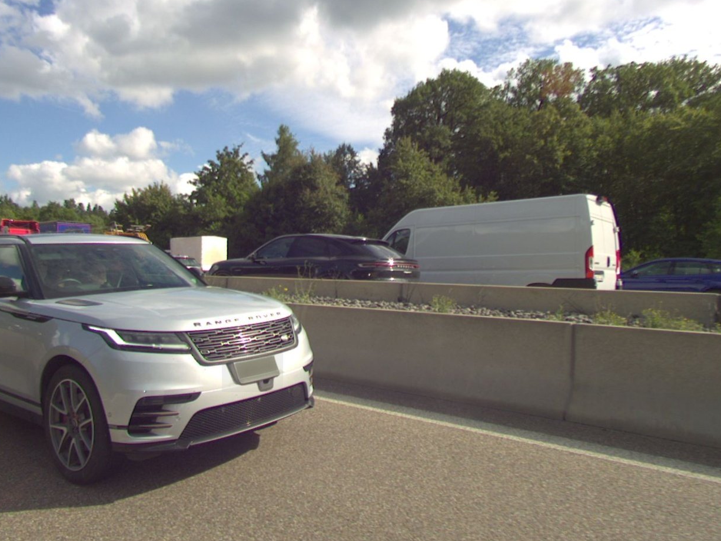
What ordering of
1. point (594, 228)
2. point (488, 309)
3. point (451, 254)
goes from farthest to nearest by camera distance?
point (451, 254) → point (594, 228) → point (488, 309)

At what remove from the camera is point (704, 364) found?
4794 millimetres

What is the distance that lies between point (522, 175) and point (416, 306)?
42.2 metres

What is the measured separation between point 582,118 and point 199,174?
34.7 meters

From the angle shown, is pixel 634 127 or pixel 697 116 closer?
pixel 697 116

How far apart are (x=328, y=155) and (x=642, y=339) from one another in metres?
69.6

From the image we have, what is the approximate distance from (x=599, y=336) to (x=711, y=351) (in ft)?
2.58

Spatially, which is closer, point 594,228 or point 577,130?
point 594,228

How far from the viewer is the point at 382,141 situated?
203 ft

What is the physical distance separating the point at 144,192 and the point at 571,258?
58158mm

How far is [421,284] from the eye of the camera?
7718mm

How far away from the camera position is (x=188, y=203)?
55849 mm

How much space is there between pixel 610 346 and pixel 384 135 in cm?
5799

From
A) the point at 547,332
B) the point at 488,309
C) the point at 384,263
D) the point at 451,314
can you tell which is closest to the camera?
the point at 547,332

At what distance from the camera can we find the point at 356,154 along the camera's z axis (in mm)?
60412

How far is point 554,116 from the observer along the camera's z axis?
150 feet

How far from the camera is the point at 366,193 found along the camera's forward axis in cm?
5938

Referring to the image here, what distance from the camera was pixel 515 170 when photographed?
160 ft

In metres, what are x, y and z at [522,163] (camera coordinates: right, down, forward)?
(12.58, -8.10, 46.99)

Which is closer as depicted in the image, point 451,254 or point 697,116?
point 451,254

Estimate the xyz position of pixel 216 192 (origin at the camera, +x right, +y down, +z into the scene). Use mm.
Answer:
(-13461, -7043, 53611)

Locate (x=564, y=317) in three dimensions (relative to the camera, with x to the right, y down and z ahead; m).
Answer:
(2.11, 0.47, 6.39)

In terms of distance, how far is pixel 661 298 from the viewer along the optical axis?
242 inches
